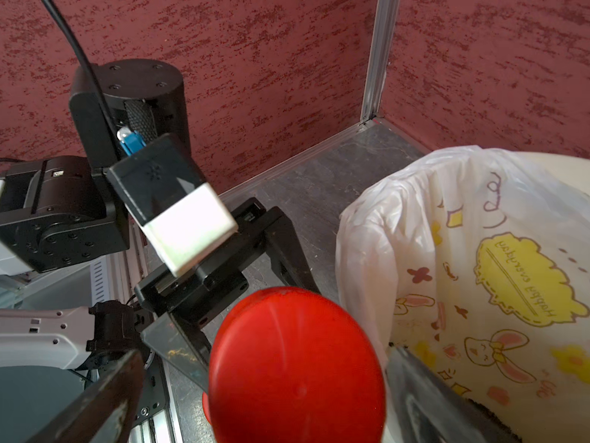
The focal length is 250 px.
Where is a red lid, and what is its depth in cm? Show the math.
Location: (296, 380)
Edge pixels: (209, 370), (380, 370)
Span in pixels = 380 - 209 = 171 px
Actual span ≈ 6.1 cm
Depth = focal length * actual span / span in pixels = 250 * 6.1 / 171 = 8.9 cm
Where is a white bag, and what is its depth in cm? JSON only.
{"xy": [482, 260], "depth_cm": 26.6}
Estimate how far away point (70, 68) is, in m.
0.407
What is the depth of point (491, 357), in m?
0.313
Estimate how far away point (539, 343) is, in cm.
27.2
